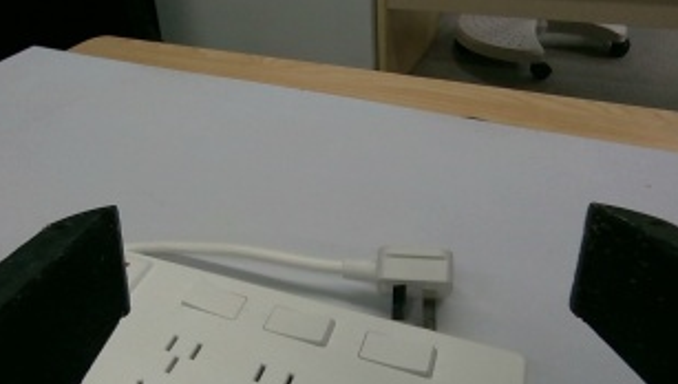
**Which has the larger distance to the camera, the spot at pixel <285, 338> or the spot at pixel <354, 25>?**
The spot at pixel <354, 25>.

**Which lies at a shorter distance from the camera: the spot at pixel <32, 195> or the spot at pixel <140, 356>?**
The spot at pixel <140, 356>.

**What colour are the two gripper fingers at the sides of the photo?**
Black

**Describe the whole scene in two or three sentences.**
A white power strip with switches and sockets lies on a pale surface, with a white cable and plug beside it. Two dark gripper fingers reach in from the left and right. Behind the table's wooden edge, part of a wheeled base can be seen on the floor.

**how far away is the spot at pixel <297, 78> from the camera in this shot
Round it.**
51 cm.

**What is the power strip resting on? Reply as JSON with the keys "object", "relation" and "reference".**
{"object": "power strip", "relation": "on", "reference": "tabletop"}

**Is it the plug at <414, 270> or the power strip at <301, 378> that's closer to the camera?**
The power strip.

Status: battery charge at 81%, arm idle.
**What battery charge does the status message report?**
81%

